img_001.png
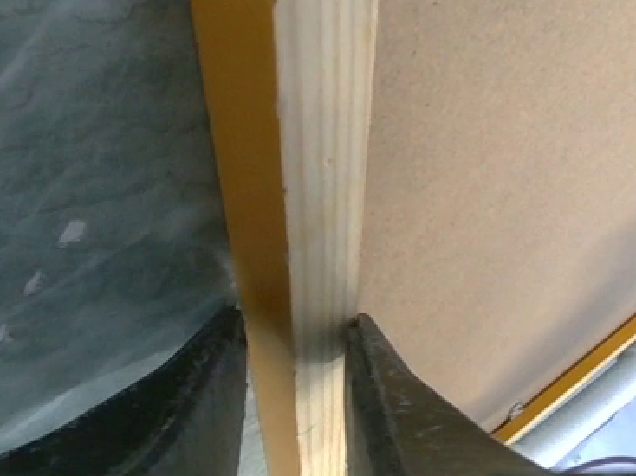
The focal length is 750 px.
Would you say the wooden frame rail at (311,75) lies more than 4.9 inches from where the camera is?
No
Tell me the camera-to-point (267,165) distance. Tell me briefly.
Roughly 3.9 inches.
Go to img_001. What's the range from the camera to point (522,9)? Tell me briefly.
Depth: 5.1 inches.
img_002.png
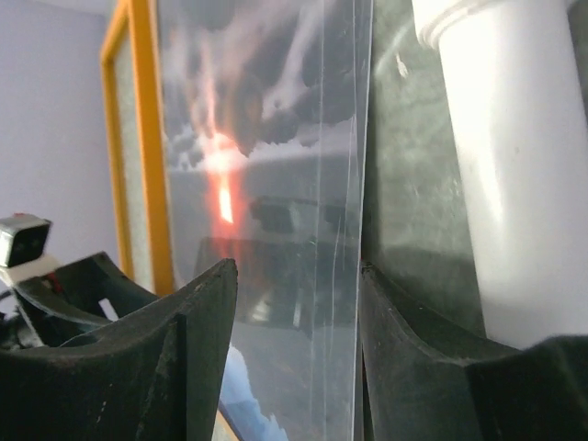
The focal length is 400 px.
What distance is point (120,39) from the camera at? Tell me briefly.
Depth: 22.7 inches.
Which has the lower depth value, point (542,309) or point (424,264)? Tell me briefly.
Point (542,309).
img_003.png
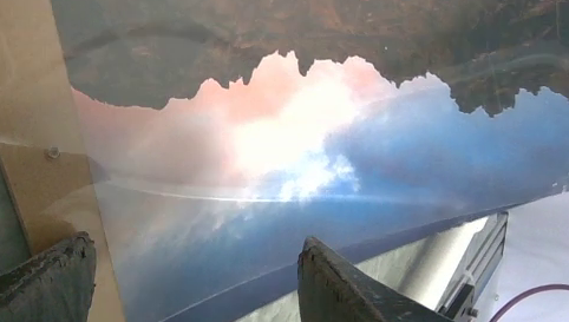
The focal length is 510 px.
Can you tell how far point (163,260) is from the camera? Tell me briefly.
I'd estimate 7.0 inches.
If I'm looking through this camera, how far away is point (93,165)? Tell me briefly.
5.7 inches, roughly.
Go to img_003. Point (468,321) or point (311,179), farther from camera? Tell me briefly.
The farther one is point (468,321).
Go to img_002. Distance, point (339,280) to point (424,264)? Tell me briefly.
It's about 1.9 inches.
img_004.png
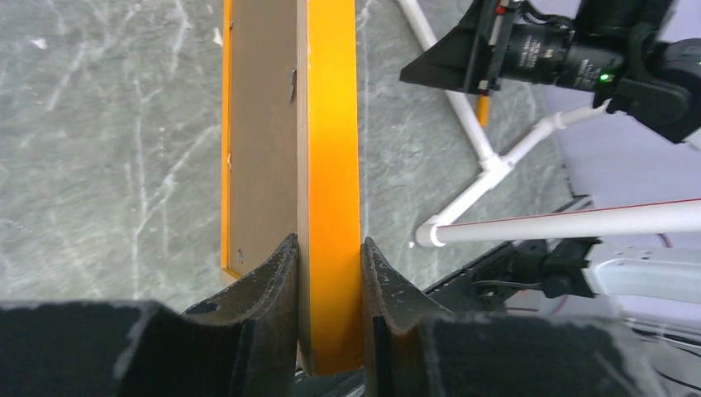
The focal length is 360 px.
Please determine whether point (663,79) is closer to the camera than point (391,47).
Yes
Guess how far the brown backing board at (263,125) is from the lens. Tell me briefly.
The depth is 8.1 inches.
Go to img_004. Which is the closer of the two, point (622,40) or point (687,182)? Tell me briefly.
It's point (622,40).
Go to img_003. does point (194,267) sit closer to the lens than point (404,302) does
No
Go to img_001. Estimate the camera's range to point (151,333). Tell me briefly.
5.4 inches, roughly.
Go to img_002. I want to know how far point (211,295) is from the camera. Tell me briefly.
It's about 4.3 inches away.
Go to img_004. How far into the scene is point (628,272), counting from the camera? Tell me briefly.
About 17.7 inches.
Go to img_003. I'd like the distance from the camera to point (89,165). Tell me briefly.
It's roughly 5.7 inches from the lens.
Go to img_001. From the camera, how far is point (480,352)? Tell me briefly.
The camera is 10.1 inches from point (480,352).
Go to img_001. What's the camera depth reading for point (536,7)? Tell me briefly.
Roughly 5.2 inches.
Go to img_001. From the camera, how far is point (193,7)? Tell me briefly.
Looks like 3.6 inches.
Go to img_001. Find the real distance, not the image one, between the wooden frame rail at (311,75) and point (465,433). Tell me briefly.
I get 1.8 inches.
